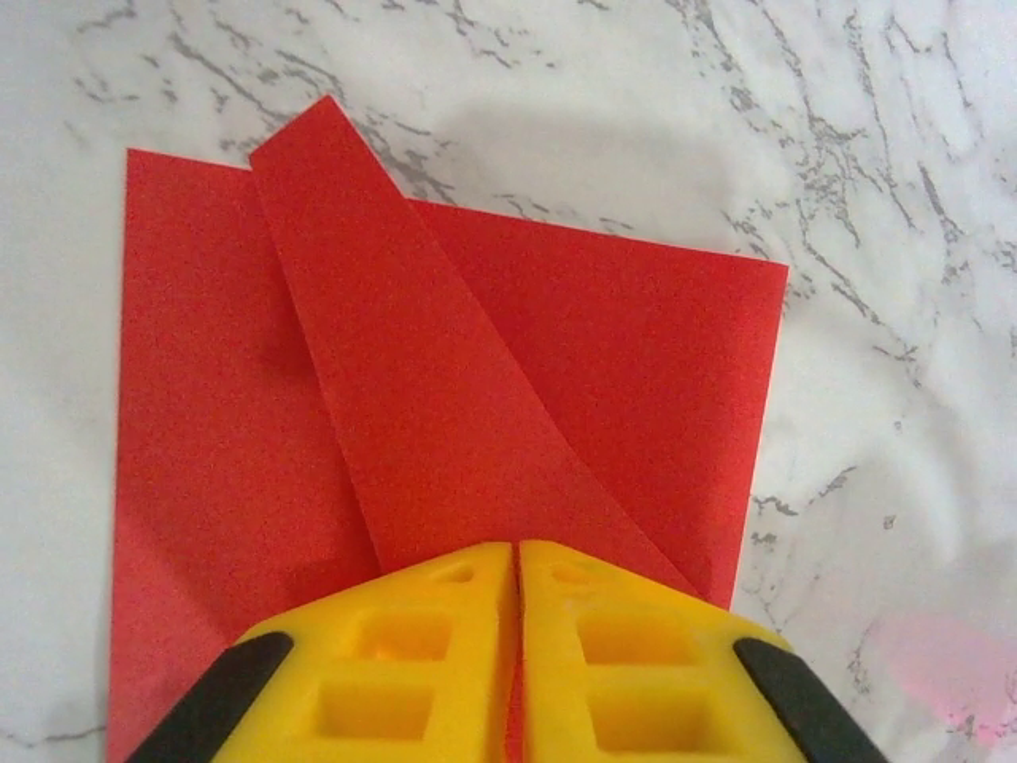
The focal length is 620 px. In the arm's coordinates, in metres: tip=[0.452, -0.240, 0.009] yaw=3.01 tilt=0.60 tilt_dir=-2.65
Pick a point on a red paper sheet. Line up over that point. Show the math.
Red paper sheet: pixel (601, 358)
Going straight down, the gripper lands at: (512, 572)
Gap right in the picture ≈ 0.013 m
Gap up in the picture ≈ 0.033 m
Picture right, in the arm's axes = (cos(yaw), sin(yaw)) = (cos(3.01), sin(3.01)) = (-0.991, 0.131)
Picture up, in the arm's axes = (-sin(yaw), cos(yaw)) = (-0.131, -0.991)
Move = gap right · picture right + gap up · picture up = 0.013 · (-0.991, 0.131) + 0.033 · (-0.131, -0.991) = (-0.017, -0.031) m
New position = tip + move = (0.452, -0.240) + (-0.017, -0.031) = (0.435, -0.271) m
Length of the move = √((-0.017)² + (-0.031)²) = 0.035 m
Already lined up (within 0.02 m)? 0.035 ≥ 0.02, so no
